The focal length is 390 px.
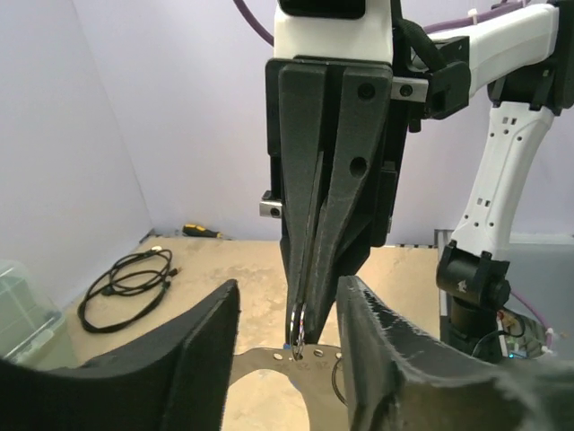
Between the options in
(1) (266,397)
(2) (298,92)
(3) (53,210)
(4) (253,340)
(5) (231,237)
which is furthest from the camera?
(5) (231,237)

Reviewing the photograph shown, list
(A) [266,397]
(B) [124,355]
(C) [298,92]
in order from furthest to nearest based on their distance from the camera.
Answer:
(A) [266,397] → (C) [298,92] → (B) [124,355]

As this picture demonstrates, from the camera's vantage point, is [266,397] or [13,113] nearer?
[266,397]

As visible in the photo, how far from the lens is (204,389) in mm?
111

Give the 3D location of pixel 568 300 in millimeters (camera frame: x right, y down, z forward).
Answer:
(451, 136, 580)

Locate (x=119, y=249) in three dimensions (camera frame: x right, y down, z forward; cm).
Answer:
(-40.3, 8.2, 96.1)

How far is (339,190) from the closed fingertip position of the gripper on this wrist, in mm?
47

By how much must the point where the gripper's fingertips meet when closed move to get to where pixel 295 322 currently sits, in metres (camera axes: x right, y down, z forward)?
(0.001, 0.018, 0.010)

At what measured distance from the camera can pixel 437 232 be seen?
81.6 centimetres

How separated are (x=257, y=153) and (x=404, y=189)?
331mm

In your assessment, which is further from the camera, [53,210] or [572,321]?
[53,210]

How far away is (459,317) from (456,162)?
34.1 centimetres

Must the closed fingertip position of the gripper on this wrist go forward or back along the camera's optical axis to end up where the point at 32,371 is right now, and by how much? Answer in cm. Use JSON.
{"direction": "back", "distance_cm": 10.5}

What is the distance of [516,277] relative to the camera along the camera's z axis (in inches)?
25.45

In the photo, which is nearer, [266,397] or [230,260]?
[266,397]

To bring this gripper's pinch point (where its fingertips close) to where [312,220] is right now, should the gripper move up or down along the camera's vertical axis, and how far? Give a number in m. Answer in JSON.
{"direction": "up", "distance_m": 0.023}

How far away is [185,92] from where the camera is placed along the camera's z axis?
85.5 centimetres

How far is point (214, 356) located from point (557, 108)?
1.578 feet

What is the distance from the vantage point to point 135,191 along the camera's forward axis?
3.319 ft

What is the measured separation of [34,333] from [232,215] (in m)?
0.509

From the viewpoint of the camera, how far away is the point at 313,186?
173mm

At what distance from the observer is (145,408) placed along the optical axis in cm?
7.2

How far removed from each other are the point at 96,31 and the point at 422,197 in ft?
2.561

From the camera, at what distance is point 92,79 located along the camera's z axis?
88.0 cm

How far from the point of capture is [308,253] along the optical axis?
165mm

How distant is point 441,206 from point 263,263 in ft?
1.299

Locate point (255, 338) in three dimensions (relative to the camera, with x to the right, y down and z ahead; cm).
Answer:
(-5.1, 20.0, 62.9)
